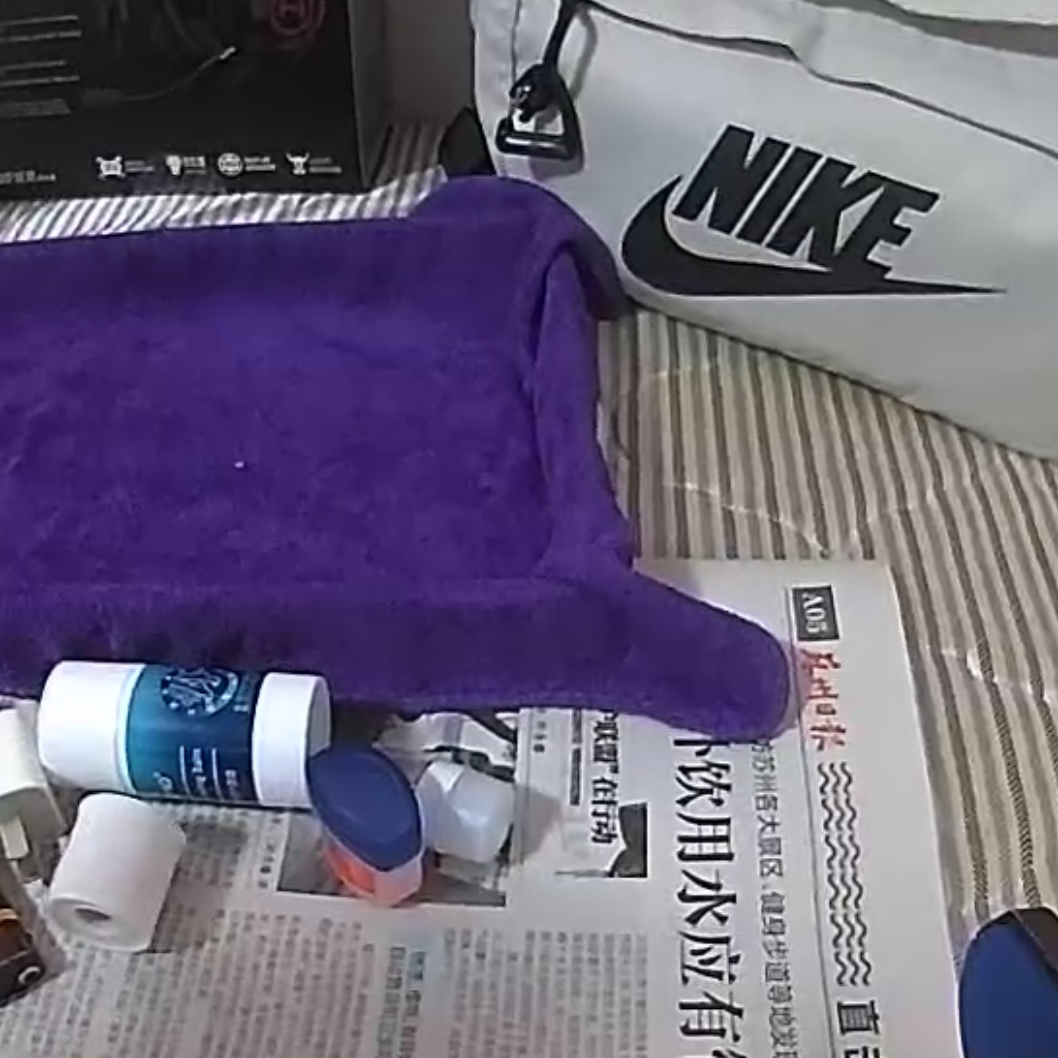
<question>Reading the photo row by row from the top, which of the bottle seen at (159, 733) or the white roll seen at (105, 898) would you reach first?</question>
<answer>The bottle</answer>
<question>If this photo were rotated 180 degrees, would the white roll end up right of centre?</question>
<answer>Yes</answer>
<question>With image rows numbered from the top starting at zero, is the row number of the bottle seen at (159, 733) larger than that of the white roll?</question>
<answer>No</answer>
